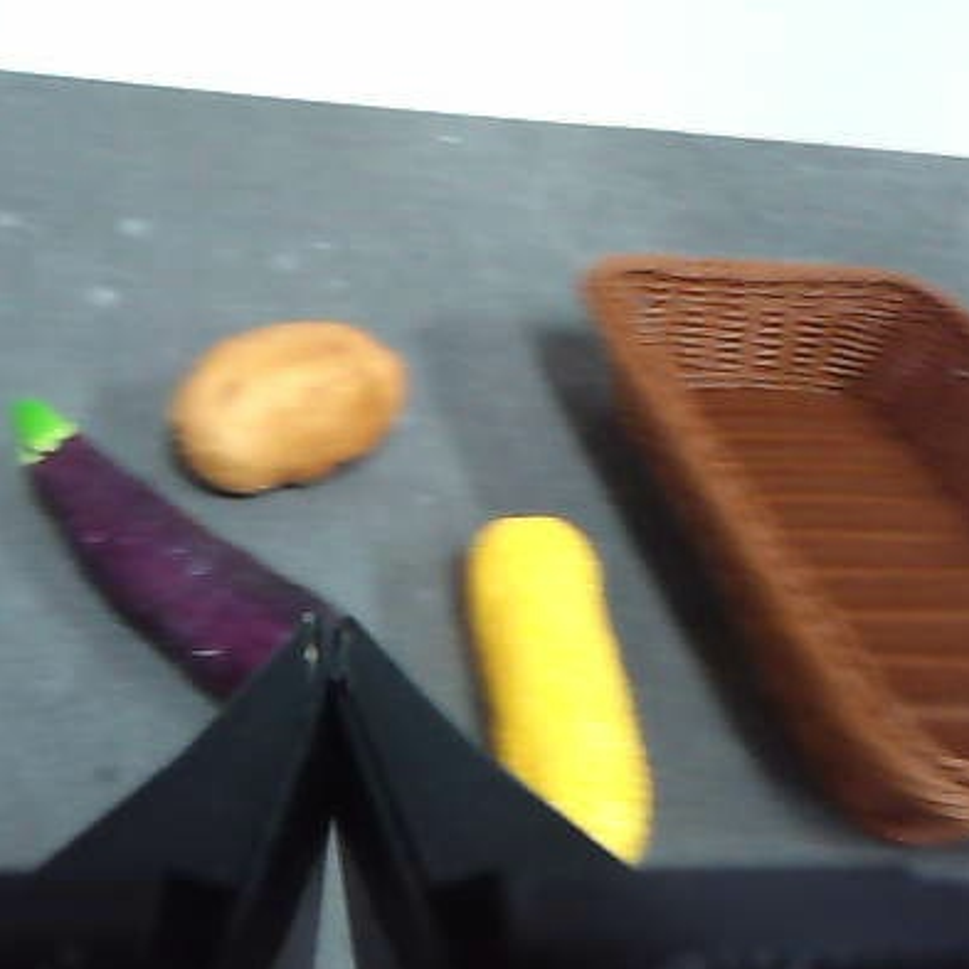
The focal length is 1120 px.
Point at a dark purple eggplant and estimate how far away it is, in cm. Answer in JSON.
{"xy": [193, 592], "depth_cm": 34.2}
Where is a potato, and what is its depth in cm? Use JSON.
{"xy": [279, 403], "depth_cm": 40.6}
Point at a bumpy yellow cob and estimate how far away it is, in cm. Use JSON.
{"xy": [565, 723], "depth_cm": 32.7}
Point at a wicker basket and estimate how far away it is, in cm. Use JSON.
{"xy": [883, 482], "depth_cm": 50.4}
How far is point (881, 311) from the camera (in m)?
0.543
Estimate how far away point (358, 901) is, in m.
0.104
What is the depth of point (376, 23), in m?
0.737
